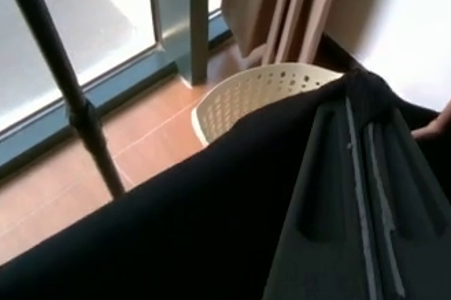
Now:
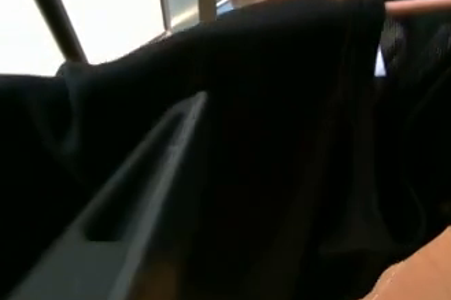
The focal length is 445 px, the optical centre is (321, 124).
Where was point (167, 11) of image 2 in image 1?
[159, 24]
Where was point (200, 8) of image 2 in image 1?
[192, 19]
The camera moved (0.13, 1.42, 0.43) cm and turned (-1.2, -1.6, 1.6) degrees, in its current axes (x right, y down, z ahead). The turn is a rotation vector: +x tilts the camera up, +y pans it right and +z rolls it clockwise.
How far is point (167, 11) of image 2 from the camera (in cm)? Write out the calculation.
In image 1: (159, 24)
Lens distortion: small
Corrected for the turn = (159, 24) rotated by (1.2, 1.6, -1.6) degrees = (169, 20)
Disparity in y = 20 - 11 = 9 px, too small to triangulate
Depth by eye ~ 138.5 cm
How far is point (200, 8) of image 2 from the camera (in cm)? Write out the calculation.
In image 1: (192, 19)
Lens distortion: small
Corrected for the turn = (192, 19) rotated by (1.2, 1.6, -1.6) degrees = (202, 13)
Disparity in y = 13 - 8 = 5 px, too small to triangulate
Depth by eye ~ 127.4 cm
